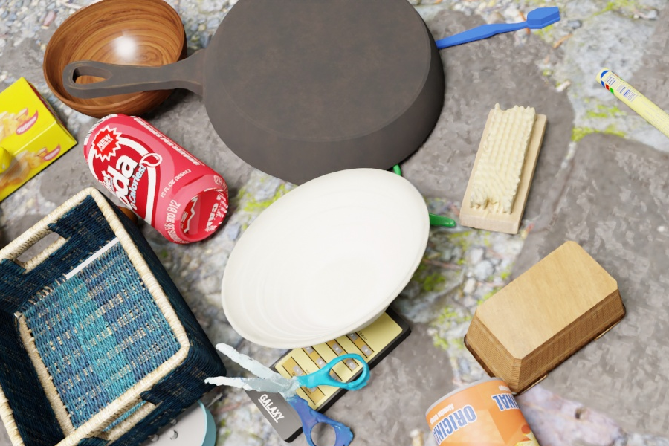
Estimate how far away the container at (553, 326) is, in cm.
49.9
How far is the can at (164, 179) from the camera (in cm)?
63.6
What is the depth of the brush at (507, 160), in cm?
57.3
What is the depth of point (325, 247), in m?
0.515
